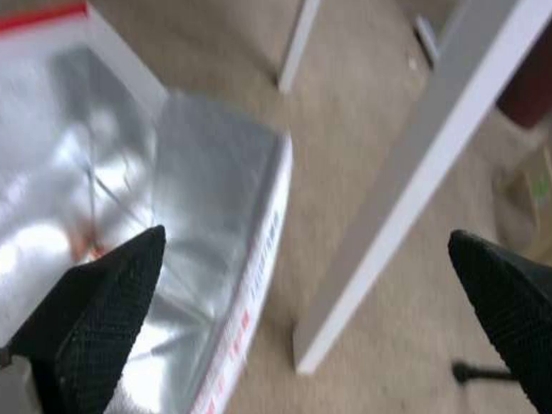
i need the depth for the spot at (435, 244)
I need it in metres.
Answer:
The spot at (435, 244) lies at roughly 0.713 metres from the camera.
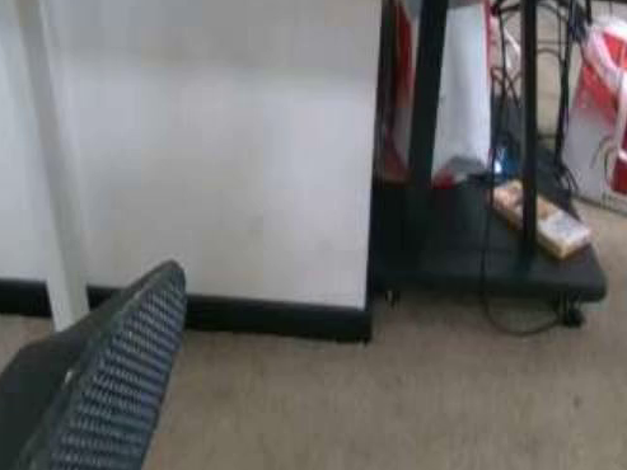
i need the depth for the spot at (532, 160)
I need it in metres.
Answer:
The spot at (532, 160) lies at roughly 0.984 metres from the camera.
